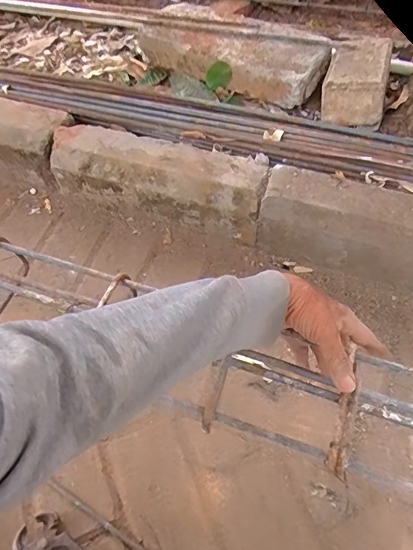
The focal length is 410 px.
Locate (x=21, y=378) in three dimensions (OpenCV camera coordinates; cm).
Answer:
(-11.0, 6.1, 24.2)

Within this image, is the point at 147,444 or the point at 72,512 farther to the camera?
the point at 147,444

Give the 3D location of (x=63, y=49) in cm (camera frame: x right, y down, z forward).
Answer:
(-35.2, -55.7, 100.4)

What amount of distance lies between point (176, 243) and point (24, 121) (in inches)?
14.45

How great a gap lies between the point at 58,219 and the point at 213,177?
32.8 cm

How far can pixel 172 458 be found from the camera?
0.55 metres

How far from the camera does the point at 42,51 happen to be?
3.300 ft

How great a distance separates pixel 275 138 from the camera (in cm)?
69.8

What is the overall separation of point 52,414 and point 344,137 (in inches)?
24.37

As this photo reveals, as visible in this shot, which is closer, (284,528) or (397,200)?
(284,528)

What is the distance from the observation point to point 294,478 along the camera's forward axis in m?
0.54

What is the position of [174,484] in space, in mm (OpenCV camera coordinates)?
(-43, 274, 533)

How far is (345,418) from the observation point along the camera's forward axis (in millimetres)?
410

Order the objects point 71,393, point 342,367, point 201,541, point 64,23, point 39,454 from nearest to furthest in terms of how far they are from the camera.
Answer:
1. point 39,454
2. point 71,393
3. point 342,367
4. point 201,541
5. point 64,23

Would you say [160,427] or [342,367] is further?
[160,427]

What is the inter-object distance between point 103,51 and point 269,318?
881 mm

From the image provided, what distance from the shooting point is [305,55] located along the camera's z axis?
2.475ft

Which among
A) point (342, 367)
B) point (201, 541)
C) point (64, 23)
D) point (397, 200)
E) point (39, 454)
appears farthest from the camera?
point (64, 23)

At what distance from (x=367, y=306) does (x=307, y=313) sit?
11.00 inches

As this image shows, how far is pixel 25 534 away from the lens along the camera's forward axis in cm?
48.2

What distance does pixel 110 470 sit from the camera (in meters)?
0.55

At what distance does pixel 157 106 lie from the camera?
2.534 ft

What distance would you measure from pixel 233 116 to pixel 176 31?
0.834 ft
